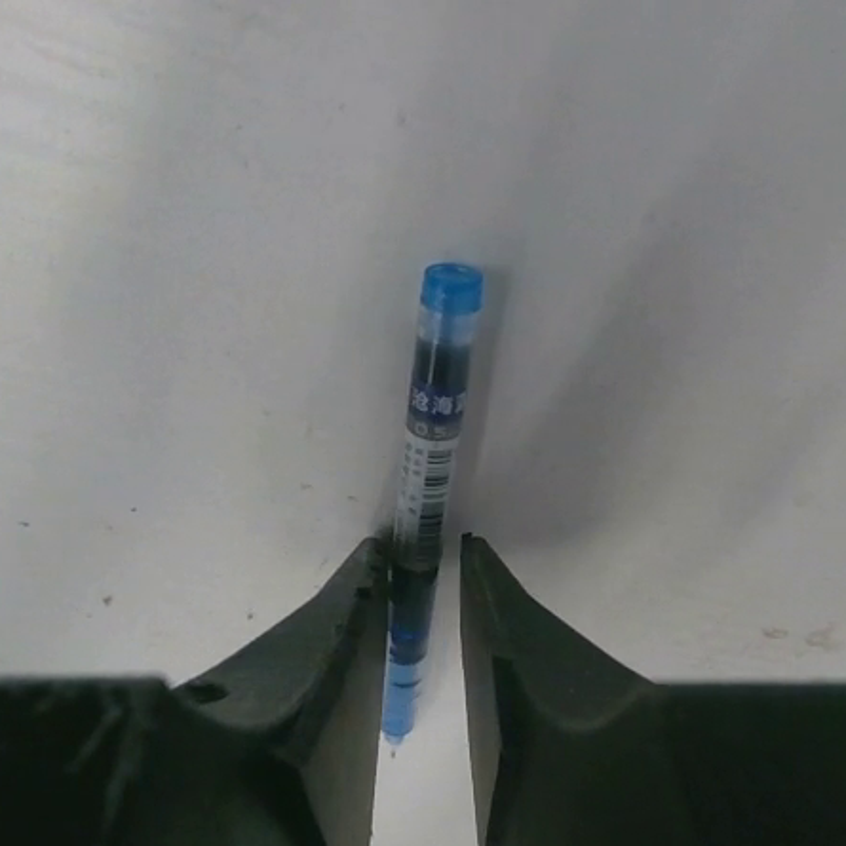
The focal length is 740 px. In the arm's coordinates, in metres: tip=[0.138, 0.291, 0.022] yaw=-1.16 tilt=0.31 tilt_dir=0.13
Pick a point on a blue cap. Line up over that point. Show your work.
Blue cap: pixel (451, 293)
Going straight down, the gripper lands at: (423, 549)
Gap right in the picture ≈ 0.004 m
Gap up in the picture ≈ 0.055 m
Picture right, in the arm's axes = (cos(yaw), sin(yaw)) = (cos(-1.16), sin(-1.16)) = (0.399, -0.917)
Picture up, in the arm's axes = (-sin(yaw), cos(yaw)) = (0.917, 0.399)
Move = gap right × picture right + gap up × picture up = 0.004 × (0.399, -0.917) + 0.055 × (0.917, 0.399) = (0.052, 0.018) m
New position = tip + move = (0.138, 0.291) + (0.052, 0.018) = (0.190, 0.309) m
Length of the move = √(0.052² + 0.018²) = 0.055 m
Lined up before the move (within 0.02 m)? 0.055 ≥ 0.02, so no
